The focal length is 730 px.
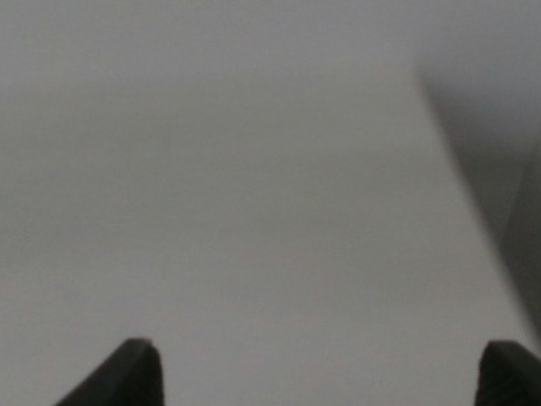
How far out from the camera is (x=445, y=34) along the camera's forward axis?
0.676 metres

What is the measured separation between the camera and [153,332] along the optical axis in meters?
0.471

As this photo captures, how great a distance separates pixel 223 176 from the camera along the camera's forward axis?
57.9 cm

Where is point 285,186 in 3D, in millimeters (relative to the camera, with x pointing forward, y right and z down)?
(569, 12, -13)

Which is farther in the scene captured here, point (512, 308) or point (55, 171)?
point (55, 171)

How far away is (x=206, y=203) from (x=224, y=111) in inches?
4.60

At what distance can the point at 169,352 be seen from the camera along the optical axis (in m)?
0.461

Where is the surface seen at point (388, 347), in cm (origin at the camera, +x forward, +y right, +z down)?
(46.4, 7.5, 9.2)

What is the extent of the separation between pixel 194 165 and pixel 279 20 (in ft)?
0.515

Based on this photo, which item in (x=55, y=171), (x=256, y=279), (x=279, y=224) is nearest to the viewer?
(x=256, y=279)

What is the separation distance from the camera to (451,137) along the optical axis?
0.767 m

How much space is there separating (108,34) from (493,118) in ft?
1.304

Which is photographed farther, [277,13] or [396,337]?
[277,13]

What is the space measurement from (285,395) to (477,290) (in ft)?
0.509

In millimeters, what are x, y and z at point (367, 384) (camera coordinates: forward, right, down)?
(446, 60, 111)

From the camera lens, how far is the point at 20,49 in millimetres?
623

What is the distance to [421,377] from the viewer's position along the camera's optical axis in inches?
17.66

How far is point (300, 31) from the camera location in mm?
651

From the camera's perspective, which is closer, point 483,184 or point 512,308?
point 512,308

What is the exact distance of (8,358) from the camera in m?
0.457

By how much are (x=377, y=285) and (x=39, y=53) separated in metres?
0.354

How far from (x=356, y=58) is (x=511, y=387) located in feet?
1.977

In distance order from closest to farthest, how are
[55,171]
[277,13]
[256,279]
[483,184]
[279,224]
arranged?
[256,279] → [279,224] → [55,171] → [277,13] → [483,184]
